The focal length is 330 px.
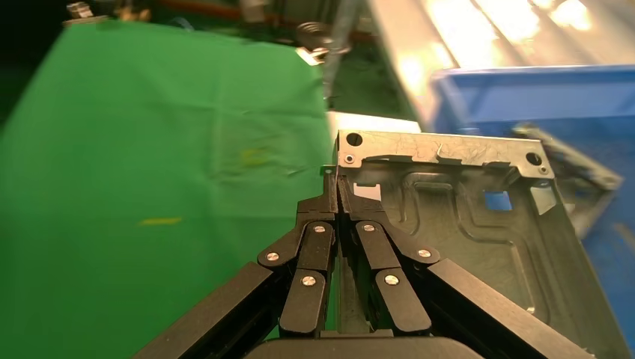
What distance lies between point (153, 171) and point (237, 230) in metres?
0.168

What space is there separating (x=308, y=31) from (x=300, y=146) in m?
1.601

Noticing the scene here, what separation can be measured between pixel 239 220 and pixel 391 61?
351mm

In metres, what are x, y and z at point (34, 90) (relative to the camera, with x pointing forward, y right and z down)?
(0.541, -0.477, -0.156)

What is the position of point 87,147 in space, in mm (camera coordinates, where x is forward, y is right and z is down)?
(513, -369, -56)

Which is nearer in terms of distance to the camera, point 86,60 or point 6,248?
point 6,248

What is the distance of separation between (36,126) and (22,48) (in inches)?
53.98

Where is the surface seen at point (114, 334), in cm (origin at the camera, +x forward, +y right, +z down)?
(38.9, -24.6, 18.2)

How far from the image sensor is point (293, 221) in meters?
0.544

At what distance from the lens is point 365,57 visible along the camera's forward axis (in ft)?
6.787

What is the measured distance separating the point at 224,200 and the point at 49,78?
15.02 inches

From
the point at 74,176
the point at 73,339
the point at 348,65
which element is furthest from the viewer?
the point at 348,65

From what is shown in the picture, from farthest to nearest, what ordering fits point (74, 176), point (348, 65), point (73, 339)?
point (348, 65), point (74, 176), point (73, 339)

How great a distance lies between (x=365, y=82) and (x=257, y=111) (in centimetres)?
139.9

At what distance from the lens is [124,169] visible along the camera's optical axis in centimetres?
51.2

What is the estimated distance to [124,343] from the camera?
38.6 cm

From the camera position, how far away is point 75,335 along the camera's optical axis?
37.7 centimetres

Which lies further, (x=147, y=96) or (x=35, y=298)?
(x=147, y=96)

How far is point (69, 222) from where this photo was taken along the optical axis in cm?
44.4

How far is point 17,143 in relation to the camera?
483mm

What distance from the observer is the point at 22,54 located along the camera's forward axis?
1.460 m

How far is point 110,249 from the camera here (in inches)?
17.32

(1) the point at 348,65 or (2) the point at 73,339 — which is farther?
(1) the point at 348,65
